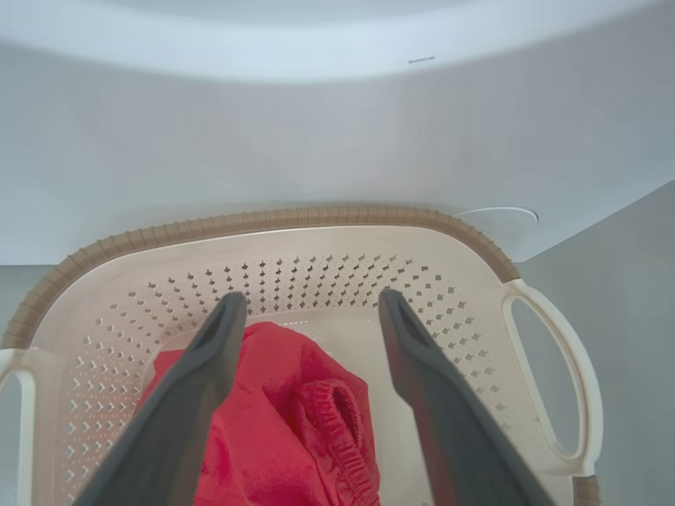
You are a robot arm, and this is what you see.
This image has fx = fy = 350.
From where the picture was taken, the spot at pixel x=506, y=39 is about 126 millimetres away.
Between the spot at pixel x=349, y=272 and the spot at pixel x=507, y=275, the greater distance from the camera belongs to the spot at pixel x=349, y=272.
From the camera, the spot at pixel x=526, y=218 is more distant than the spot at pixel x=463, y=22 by 163 millimetres.
